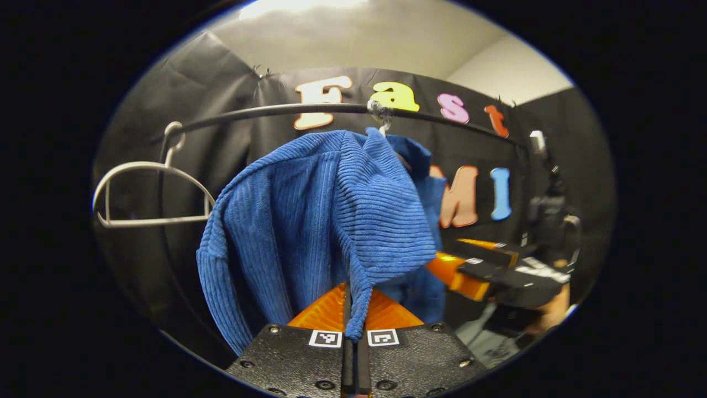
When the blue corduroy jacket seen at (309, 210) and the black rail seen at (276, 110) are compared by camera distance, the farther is the black rail.
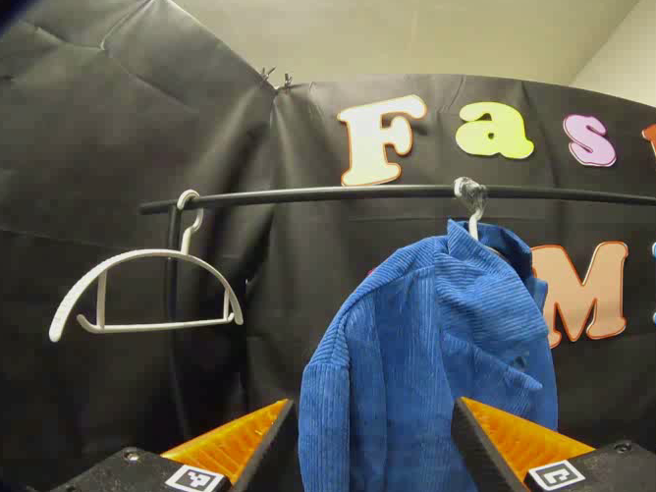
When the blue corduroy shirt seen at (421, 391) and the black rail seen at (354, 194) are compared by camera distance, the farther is the black rail.
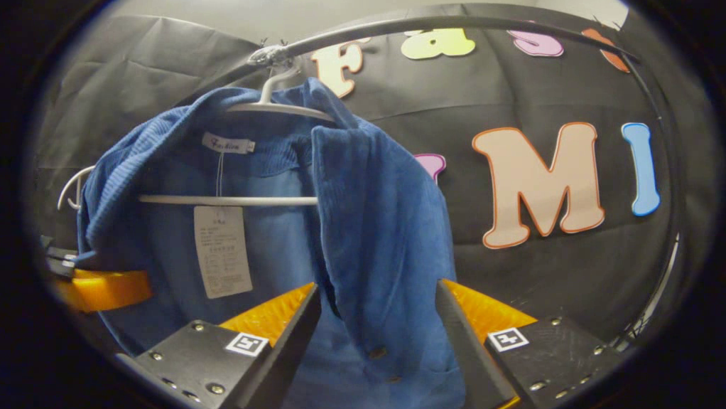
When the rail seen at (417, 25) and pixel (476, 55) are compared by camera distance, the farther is pixel (476, 55).
